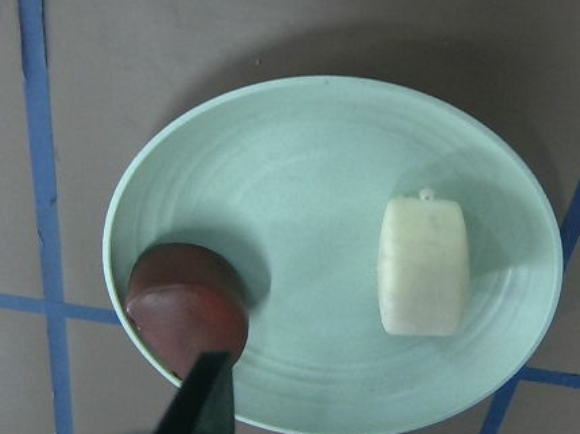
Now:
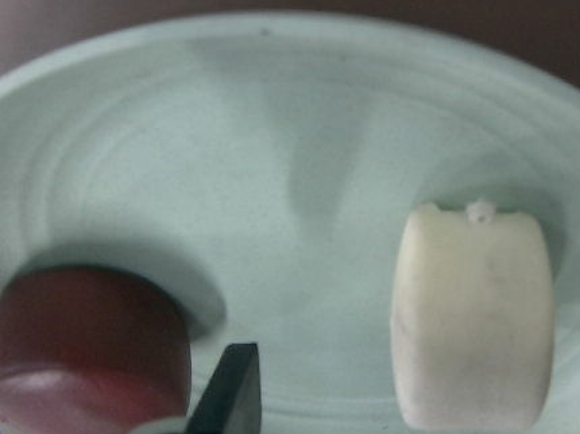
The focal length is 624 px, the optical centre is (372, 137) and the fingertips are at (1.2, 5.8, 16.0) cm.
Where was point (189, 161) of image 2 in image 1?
[266, 170]
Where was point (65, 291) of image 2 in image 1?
[181, 253]
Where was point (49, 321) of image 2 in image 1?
[174, 266]
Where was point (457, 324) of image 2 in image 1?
[414, 248]
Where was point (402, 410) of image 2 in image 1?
[383, 314]
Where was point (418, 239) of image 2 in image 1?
[393, 208]
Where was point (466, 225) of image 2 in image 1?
[418, 201]
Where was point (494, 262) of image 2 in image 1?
[434, 217]
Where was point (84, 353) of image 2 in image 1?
[197, 280]
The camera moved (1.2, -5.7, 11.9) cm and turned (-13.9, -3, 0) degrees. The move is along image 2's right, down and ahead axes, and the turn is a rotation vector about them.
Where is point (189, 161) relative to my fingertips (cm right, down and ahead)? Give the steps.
In image 1: (266, 170)
Lens distortion: small
Corrected for the turn = (266, 170) rotated by (13.9, 3, 0) degrees = (298, 17)
Shift in y = 17 − 161 = -144 px
Pixels from centre = 17 − 137 = -120 px
Depth = (focal length × move down − pixels from centre × move ahead) ÷ shift = (624 × (-5.7) − (-120) × 11.9) ÷ (-144) = (-3556.8 − (-1428)) ÷ (-144) = -2128.8 ÷ (-144) = 14.8 cm
Right of the camera = (x − centre x) × depth ÷ focal length = (189 − 372) × 14.8 ÷ 624 = -4.3 cm
Down from the camera = (y − centre y) × depth ÷ focal length = (161 − 137) × 14.8 ÷ 624 = 0.6 cm
Offset = (right, down, depth) − fingertips = (-4.3, 0.6, 14.8) − (1.2, 5.8, 16.0) = (-5.5, -5.2, -1.2) cm
Would closing now pinch that exact spot? no
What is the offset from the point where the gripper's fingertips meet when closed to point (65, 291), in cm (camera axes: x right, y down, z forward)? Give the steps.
In image 1: (181, 253)
Lens distortion: small
Corrected for the turn = (181, 253) rotated by (13.9, 3, 0) degrees = (219, 100)
Shift in y = 100 − 291 = -191 px
Pixels from centre = 100 − 137 = -37 px
Depth = (focal length × move down − pixels from centre × move ahead) ÷ shift = (624 × (-5.7) − (-37) × 11.9) ÷ (-191) = (-3556.8 − (-440.3)) ÷ (-191) = -3116.5 ÷ (-191) = 16.3 cm
Right of the camera = (x − centre x) × depth ÷ focal length = (65 − 372) × 16.3 ÷ 624 = -8.0 cm
Down from the camera = (y − centre y) × depth ÷ focal length = (291 − 137) × 16.3 ÷ 624 = 4.0 cm
Offset = (right, down, depth) − fingertips = (-8.0, 4.0, 16.3) − (1.2, 5.8, 16.0) = (-9.2, -1.8, 0.3) cm
Would closing now pinch that exact spot? no
